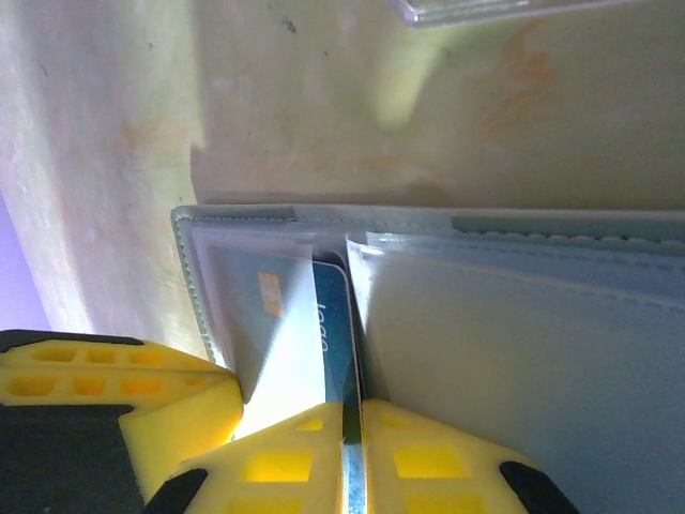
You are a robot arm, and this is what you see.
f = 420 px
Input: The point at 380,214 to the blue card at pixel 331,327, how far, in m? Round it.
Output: ~0.03 m
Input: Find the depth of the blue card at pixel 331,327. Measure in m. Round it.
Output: ~0.09 m
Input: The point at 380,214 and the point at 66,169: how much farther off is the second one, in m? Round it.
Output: ~0.15 m
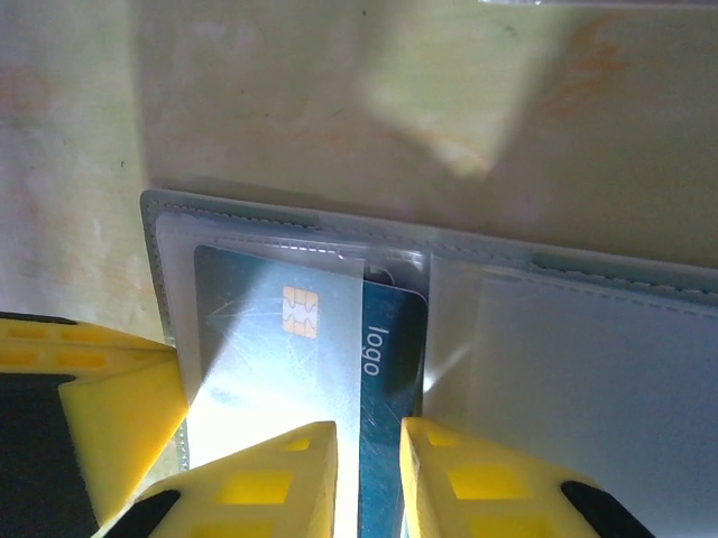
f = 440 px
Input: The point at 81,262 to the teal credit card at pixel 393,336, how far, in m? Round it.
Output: ~0.12 m
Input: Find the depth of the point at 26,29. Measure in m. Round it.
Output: ~0.13 m
